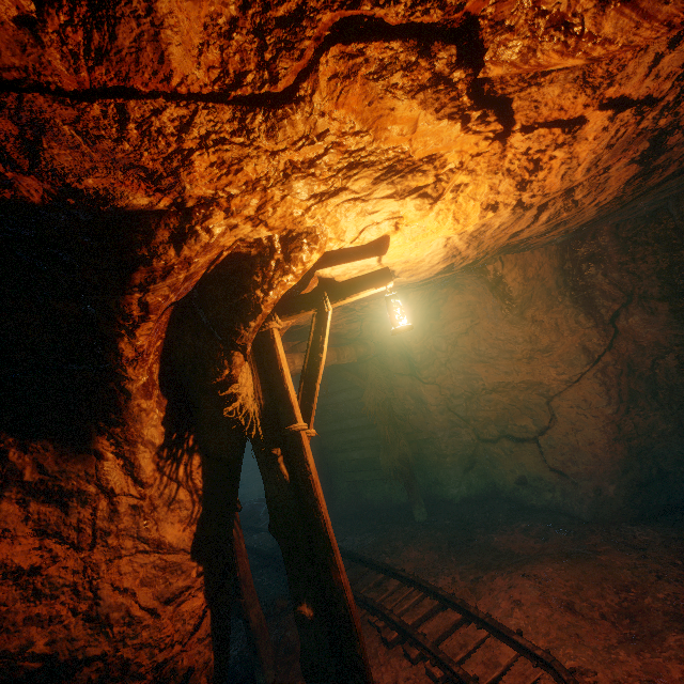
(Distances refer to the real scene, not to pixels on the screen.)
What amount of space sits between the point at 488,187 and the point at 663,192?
3.62m

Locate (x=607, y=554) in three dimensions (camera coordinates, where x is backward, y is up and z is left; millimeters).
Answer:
(-4609, -2859, -3579)

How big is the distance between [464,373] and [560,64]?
19.5ft

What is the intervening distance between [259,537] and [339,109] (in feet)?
31.7

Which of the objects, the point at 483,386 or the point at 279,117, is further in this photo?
the point at 483,386

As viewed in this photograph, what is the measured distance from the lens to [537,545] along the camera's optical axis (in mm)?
5504

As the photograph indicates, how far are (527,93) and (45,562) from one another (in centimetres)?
416

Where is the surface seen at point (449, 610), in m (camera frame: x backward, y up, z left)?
(-4.43, -3.48, -1.39)

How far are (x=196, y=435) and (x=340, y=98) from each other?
285 cm

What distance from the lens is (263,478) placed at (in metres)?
3.21

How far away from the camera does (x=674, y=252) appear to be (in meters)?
5.17

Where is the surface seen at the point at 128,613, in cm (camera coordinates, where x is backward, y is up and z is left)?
(-240, -191, 150)

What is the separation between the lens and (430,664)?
3.74 metres

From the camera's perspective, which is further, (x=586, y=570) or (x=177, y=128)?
(x=586, y=570)

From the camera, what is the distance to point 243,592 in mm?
4309

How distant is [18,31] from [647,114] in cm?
367

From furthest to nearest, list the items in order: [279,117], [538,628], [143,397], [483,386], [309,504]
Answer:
[483,386], [538,628], [309,504], [143,397], [279,117]

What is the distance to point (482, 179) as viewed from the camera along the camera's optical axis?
2748mm

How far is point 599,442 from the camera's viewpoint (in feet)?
18.5

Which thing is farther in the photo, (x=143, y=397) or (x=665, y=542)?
(x=665, y=542)

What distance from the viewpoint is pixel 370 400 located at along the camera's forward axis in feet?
25.3

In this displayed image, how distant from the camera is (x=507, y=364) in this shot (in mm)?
6500

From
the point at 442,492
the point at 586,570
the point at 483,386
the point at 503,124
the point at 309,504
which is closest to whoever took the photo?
the point at 503,124
